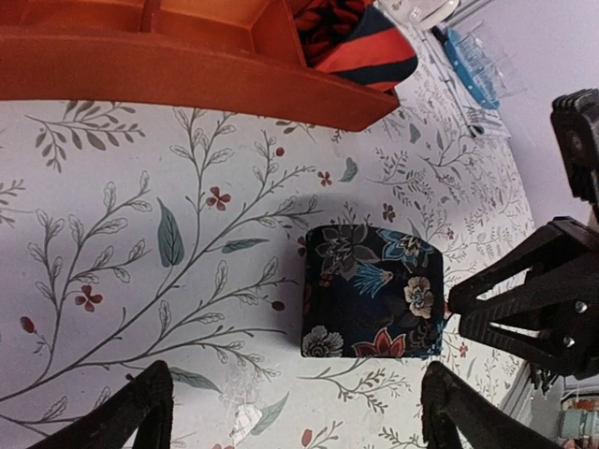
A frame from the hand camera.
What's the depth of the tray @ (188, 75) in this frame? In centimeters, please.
14.8 cm
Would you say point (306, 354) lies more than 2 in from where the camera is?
Yes
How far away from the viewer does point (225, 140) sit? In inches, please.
7.3 in
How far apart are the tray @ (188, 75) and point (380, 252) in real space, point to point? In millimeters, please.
135 mm
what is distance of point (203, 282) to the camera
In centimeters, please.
15.6 cm
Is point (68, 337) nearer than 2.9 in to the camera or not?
No
